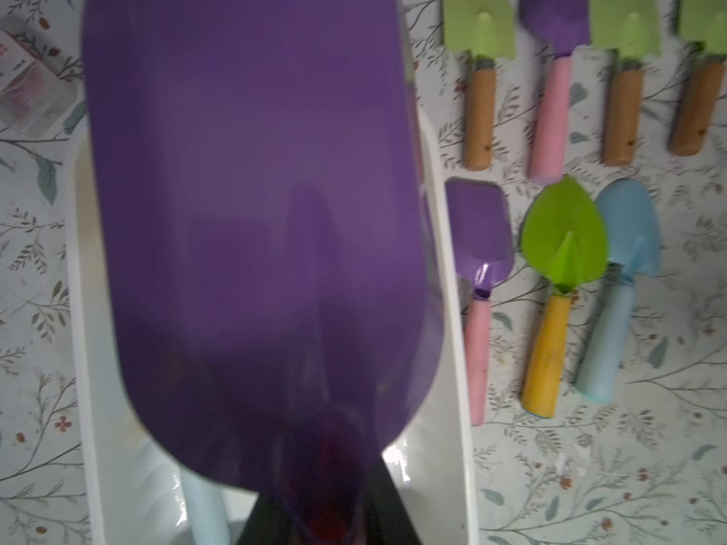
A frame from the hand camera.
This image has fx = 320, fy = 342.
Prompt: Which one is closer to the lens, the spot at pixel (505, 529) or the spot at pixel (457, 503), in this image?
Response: the spot at pixel (457, 503)

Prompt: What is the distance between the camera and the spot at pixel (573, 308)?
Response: about 33.9 centimetres

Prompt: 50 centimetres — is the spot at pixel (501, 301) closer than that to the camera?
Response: yes

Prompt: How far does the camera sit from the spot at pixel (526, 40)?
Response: about 33.1 centimetres

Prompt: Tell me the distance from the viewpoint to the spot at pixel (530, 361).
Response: about 32.8 centimetres

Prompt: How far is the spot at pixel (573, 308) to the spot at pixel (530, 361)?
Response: about 6.6 centimetres

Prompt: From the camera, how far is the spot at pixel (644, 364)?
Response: about 35.4 centimetres

